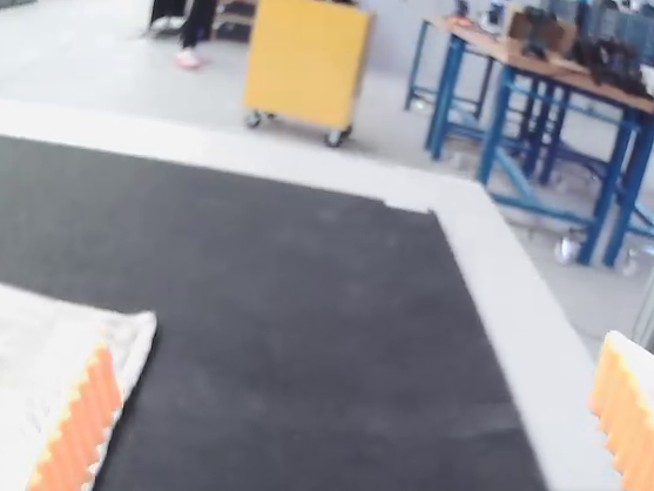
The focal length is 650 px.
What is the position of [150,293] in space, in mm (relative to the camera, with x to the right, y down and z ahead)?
(-160, 43, 569)

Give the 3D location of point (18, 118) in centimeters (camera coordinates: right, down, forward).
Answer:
(-54.3, -22.4, 98.8)

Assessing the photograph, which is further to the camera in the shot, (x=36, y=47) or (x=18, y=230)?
(x=36, y=47)

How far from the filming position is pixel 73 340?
0.469 meters

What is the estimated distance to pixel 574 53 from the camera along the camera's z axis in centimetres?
307.1

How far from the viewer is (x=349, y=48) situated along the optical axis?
13.146ft

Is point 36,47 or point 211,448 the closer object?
point 211,448

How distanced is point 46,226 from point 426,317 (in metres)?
0.415

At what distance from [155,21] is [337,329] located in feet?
24.505

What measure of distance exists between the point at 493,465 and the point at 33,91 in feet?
14.376

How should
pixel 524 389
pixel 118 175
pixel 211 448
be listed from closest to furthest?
pixel 211 448 → pixel 524 389 → pixel 118 175

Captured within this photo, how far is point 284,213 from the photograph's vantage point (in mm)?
811

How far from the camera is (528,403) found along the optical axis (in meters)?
0.540

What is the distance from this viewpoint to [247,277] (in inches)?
25.11

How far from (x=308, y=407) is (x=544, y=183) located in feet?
15.058

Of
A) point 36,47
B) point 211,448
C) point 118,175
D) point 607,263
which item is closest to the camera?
point 211,448

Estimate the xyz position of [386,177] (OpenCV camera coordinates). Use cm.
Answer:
(9.9, -11.2, 107.3)

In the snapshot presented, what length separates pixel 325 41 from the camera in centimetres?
401.1

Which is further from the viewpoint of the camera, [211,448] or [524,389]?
[524,389]

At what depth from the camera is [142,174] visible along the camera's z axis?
83.4 centimetres

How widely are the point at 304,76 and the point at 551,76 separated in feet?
6.033

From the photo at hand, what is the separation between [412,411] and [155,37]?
6990 mm

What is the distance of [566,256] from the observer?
3442 millimetres
